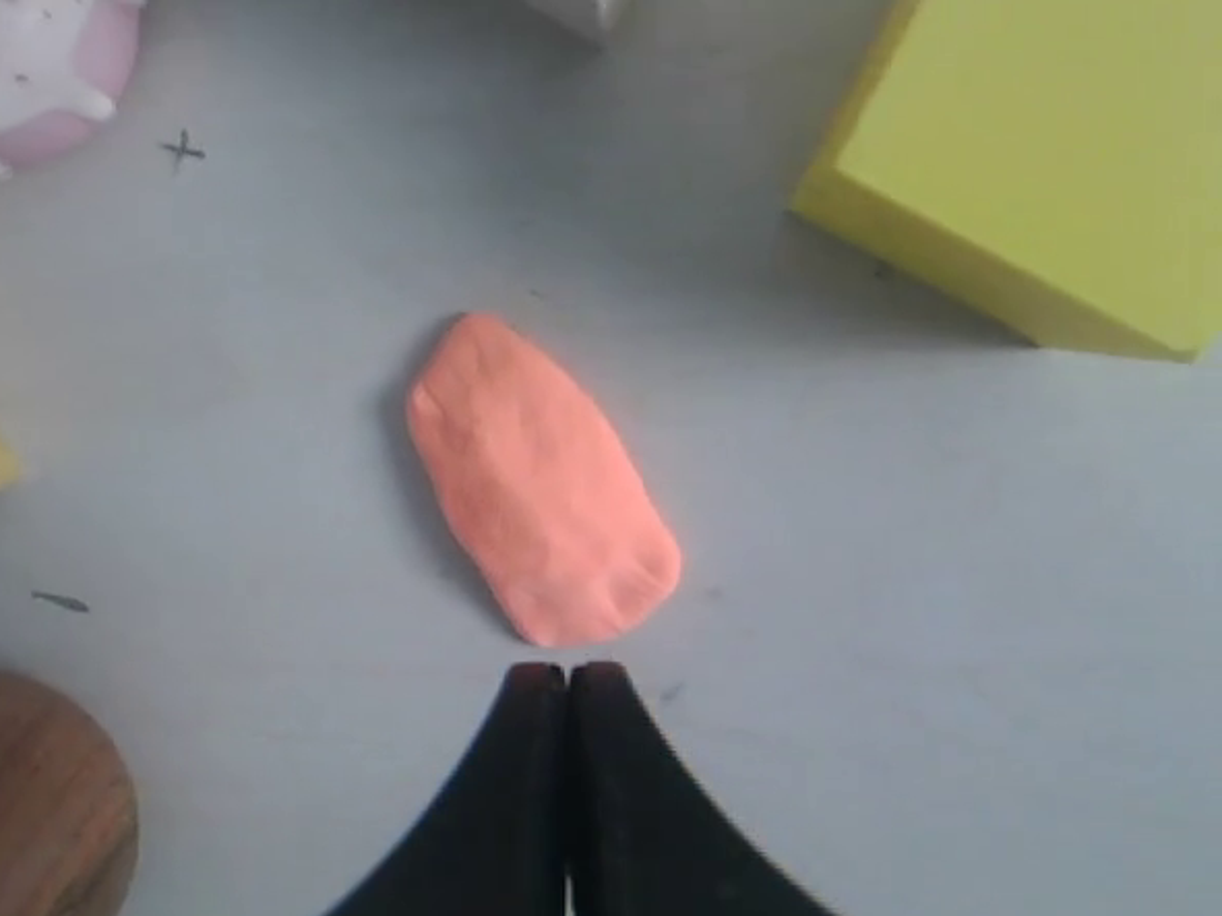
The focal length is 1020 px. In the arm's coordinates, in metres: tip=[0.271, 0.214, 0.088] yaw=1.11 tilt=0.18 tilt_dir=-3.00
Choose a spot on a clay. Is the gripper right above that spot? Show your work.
Clay: pixel (534, 476)
Going straight down, the gripper lands at: (605, 524)
Offset right in the image ≈ -0.016 m
Offset up in the image ≈ 0.009 m
Image right, in the arm's axes = (cos(yaw), sin(yaw)) = (cos(1.11), sin(1.11)) = (0.445, 0.896)
Image up, in the arm's axes = (-sin(yaw), cos(yaw)) = (-0.896, 0.445)
Move = offset right × image right + offset up × image up = -0.016 × (0.445, 0.896) + 0.009 × (-0.896, 0.445) = (-0.015, -0.010) m
New position = tip + move = (0.271, 0.214) + (-0.015, -0.010) = (0.256, 0.204) m
Length of the move = √((-0.015)² + (-0.010)²) = 0.018 m
Lined up (within 0.02 m)? 0.018 < 0.02, so yes
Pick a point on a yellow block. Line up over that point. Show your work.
Yellow block: pixel (1022, 154)
Going straight down, the gripper lands at: (605, 524)
Offset right in the image ≈ 0.061 m
Offset up in the image ≈ 0.072 m
Image right, in the arm's axes = (cos(yaw), sin(yaw)) = (cos(1.11), sin(1.11)) = (0.445, 0.896)
Image up, in the arm's axes = (-sin(yaw), cos(yaw)) = (-0.896, 0.445)
Move = offset right × image right + offset up × image up = 0.061 × (0.445, 0.896) + 0.072 × (-0.896, 0.445) = (-0.037, 0.087) m
New position = tip + move = (0.271, 0.214) + (-0.037, 0.087) = (0.234, 0.301) m
Length of the move = √((-0.037)² + 0.087²) = 0.095 m
Already lined up (within 0.02 m)? 0.095 ≥ 0.02, so no
